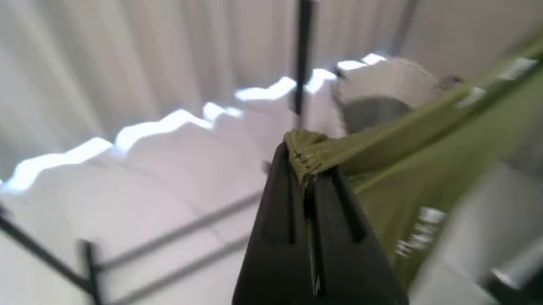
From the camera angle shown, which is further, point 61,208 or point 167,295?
point 61,208

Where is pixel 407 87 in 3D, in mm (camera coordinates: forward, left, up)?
(1070, -472, 223)

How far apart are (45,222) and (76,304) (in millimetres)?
373

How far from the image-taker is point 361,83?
1083mm

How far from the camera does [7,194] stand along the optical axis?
1225 millimetres

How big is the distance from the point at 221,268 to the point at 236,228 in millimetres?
150

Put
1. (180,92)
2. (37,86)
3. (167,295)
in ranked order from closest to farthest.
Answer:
(167,295)
(37,86)
(180,92)

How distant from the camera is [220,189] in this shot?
49.04 inches

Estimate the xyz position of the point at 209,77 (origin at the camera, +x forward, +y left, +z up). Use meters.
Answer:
(1.423, 0.282, 0.342)

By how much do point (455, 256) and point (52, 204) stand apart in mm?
1478

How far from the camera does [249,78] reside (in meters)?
1.56

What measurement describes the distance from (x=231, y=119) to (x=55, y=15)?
0.78 meters

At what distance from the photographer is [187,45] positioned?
1264 mm

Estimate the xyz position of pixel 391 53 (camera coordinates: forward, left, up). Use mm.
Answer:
(1793, -695, 574)

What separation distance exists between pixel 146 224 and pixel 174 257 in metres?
0.18

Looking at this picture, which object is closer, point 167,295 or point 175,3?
point 167,295

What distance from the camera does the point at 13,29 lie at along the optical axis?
38.58 inches

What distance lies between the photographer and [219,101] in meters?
1.54

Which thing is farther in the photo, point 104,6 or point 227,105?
point 227,105

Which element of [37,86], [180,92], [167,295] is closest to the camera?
[167,295]

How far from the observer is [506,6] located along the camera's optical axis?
1149 mm

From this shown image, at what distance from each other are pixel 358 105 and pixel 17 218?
133.1 cm

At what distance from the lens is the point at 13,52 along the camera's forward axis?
101.9cm
